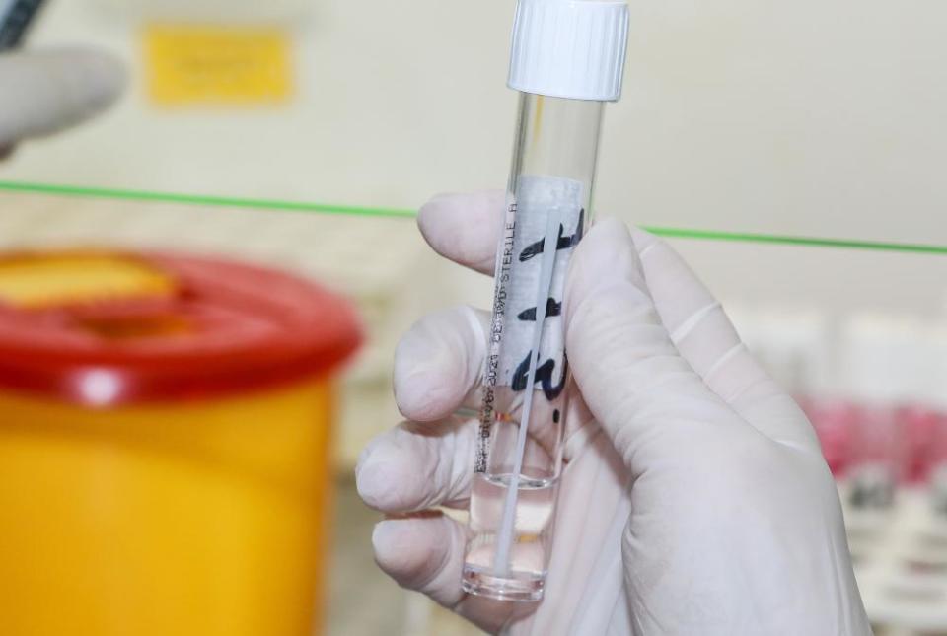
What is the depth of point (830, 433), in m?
0.812
